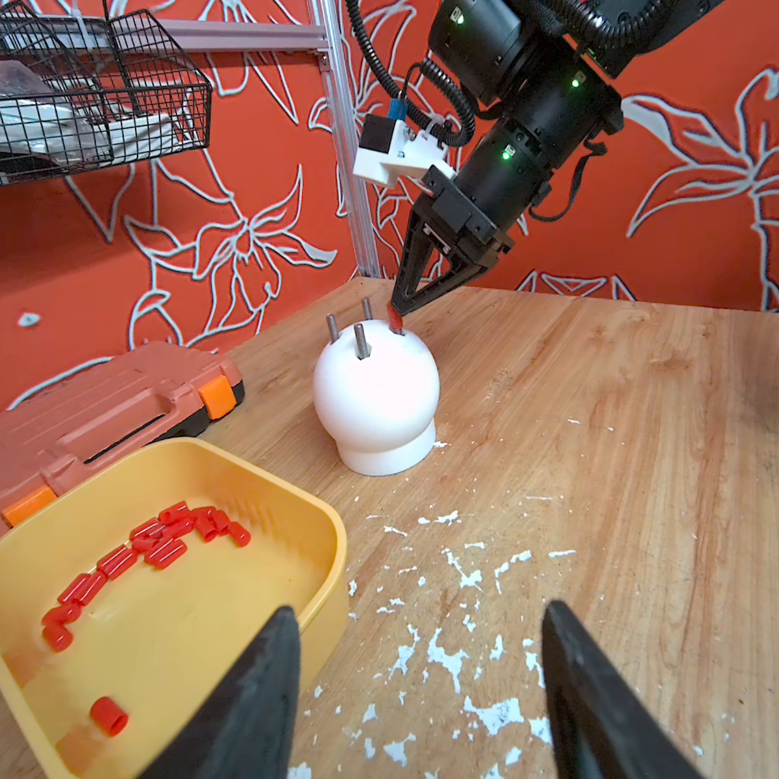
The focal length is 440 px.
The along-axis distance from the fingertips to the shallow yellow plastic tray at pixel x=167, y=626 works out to 0.137 meters.
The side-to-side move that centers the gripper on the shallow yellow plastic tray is 0.174 meters left.
